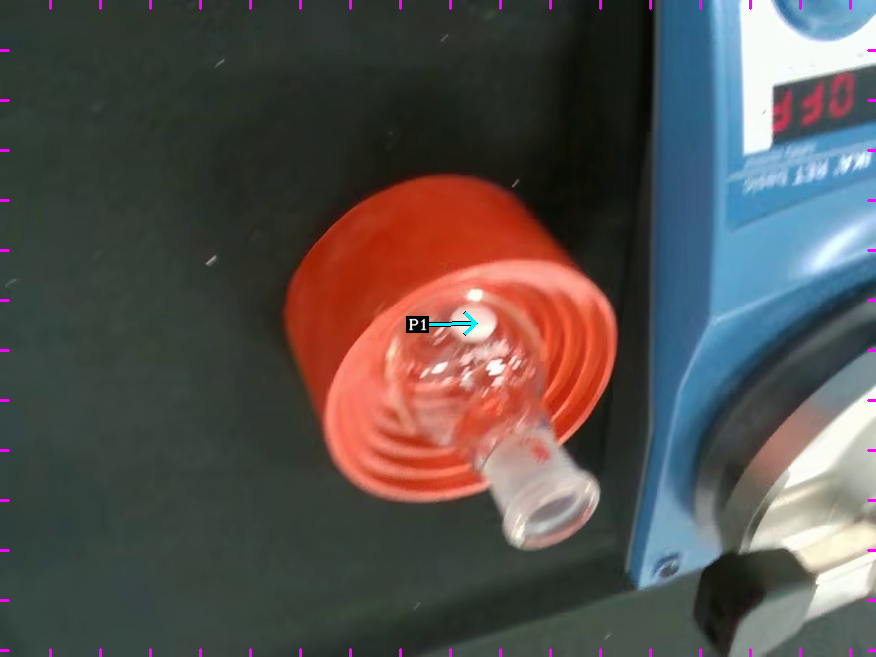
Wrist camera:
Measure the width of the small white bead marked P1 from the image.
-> 1.3 centimetres
